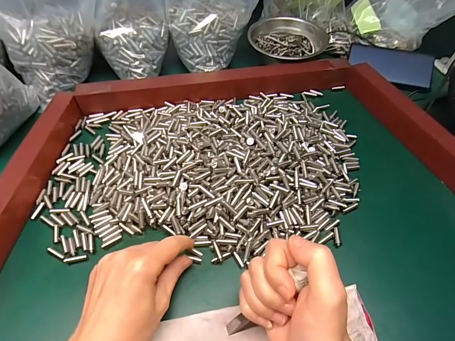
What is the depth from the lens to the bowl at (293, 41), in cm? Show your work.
Edge pixels: (247, 37), (329, 37)
True size across the view ≈ 13.6 cm
Size in the image = 329 - 247 = 82 px
Focal length ≈ 300 px
Depth = focal length × true size / size in the image = 300 × 13.6 / 82 = 49.8 cm
